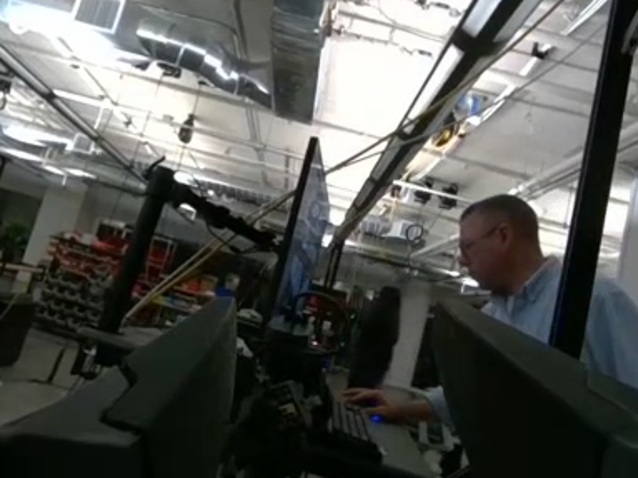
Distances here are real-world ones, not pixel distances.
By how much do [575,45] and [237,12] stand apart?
203.6 centimetres

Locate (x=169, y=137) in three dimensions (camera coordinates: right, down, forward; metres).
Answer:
(-1.535, -1.039, 5.411)

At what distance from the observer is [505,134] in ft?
13.616

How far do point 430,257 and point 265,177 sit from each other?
196.2 cm

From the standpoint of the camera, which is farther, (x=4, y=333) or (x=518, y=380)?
(x=4, y=333)

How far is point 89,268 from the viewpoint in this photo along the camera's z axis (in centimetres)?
503.9

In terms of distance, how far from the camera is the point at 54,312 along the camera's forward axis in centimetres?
483.5

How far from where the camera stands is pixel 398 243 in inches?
229.58

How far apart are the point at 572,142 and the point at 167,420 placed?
14.520 ft

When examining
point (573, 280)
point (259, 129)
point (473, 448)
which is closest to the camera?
point (473, 448)

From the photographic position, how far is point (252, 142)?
17.518 feet

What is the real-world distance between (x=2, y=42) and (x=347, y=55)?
2783 millimetres

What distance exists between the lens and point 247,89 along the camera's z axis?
12.308ft

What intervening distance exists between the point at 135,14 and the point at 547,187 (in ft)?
11.345

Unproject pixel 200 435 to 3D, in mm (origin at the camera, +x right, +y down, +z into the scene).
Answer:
(-17, 28, 75)

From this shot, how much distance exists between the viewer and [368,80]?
150.42 inches

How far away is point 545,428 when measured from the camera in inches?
2.69

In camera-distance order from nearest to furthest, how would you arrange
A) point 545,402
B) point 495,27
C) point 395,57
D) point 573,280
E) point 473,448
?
point 545,402 → point 473,448 → point 573,280 → point 495,27 → point 395,57

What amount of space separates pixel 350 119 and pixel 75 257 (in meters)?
2.948

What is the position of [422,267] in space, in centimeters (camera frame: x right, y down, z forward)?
(109.4, 29.9, 585.5)

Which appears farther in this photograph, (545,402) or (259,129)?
(259,129)

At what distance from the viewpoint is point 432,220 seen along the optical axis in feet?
18.372

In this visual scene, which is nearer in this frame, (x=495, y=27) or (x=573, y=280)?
(x=573, y=280)
